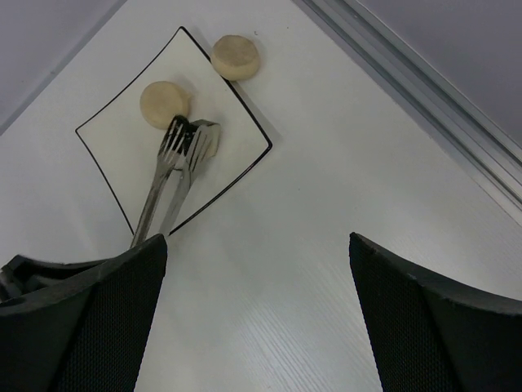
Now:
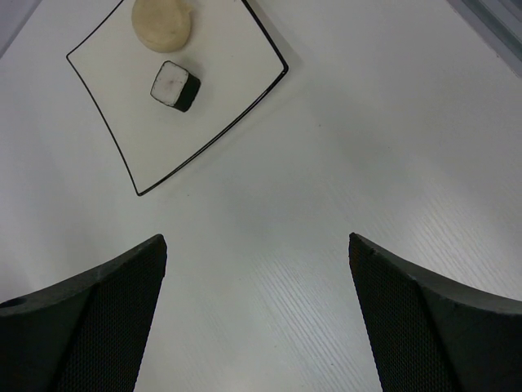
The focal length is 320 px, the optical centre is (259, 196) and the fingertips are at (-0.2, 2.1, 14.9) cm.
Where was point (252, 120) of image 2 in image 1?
[243, 185]
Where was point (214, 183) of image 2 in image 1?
[212, 236]
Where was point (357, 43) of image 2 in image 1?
[325, 125]
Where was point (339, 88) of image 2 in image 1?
[313, 160]
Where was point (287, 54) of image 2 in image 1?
[271, 134]
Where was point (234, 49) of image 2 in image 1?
[227, 129]
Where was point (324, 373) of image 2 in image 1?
out of view
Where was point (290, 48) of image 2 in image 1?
[273, 129]
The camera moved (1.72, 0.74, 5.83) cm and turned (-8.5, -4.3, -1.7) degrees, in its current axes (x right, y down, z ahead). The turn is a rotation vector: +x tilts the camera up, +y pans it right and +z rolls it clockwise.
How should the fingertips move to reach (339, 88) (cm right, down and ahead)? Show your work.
In image 1: (313, 160)
Lens distortion: small
With the camera's turn undone = (313, 160) rotated by (8.5, 4.3, 1.7) degrees = (342, 112)
Shift in y = 112 - 88 = 24 px
Pixels from centre = 112 - 196 = -84 px
Depth = (focal length * move down - pixels from centre * move ahead) / shift = (320 * 0.74 - (-84) * 5.83) / 24 = (236.8 - (-489.72)) / 24 = 726.52 / 24 = 30.3 cm
Right of the camera = (x - centre x) * depth / focal length = (339 - 259) * 30.3 / 320 = 7.6 cm
Down from the camera = (y - centre y) * depth / focal length = (88 - 196) * 30.3 / 320 = -10.2 cm
Offset = (right, down, depth) - fingertips = (7.6, -10.2, 30.3) - (-0.2, 2.1, 14.9) = (7.8, -12.3, 15.4) cm
Between the fingers? no
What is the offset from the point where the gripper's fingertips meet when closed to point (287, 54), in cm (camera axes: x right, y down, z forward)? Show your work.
In image 1: (271, 134)
Lens distortion: small
With the camera's turn undone = (271, 134) rotated by (8.5, 4.3, 1.7) degrees = (299, 83)
Shift in y = 83 - 54 = 29 px
Pixels from centre = 83 - 196 = -113 px
Depth = (focal length * move down - pixels from centre * move ahead) / shift = (320 * 0.74 - (-113) * 5.83) / 29 = (236.8 - (-658.79)) / 29 = 895.59 / 29 = 30.9 cm
Right of the camera ~ 2.7 cm
Down from the camera ~ -13.9 cm
Offset = (right, down, depth) - fingertips = (2.7, -13.9, 30.9) - (-0.2, 2.1, 14.9) = (2.9, -16.0, 16.0) cm
Between the fingers? no
